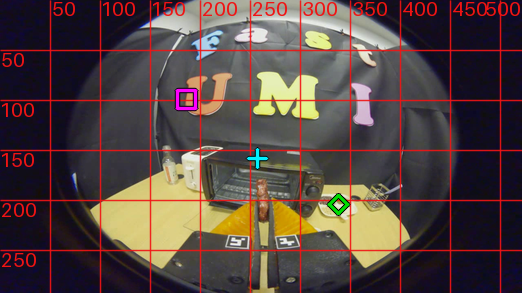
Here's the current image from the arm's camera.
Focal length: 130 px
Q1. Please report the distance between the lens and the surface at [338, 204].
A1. about 15.3 inches

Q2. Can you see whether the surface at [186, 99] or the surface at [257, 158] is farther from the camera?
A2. the surface at [186, 99]

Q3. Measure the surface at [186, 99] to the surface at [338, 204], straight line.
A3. about 39.3 inches

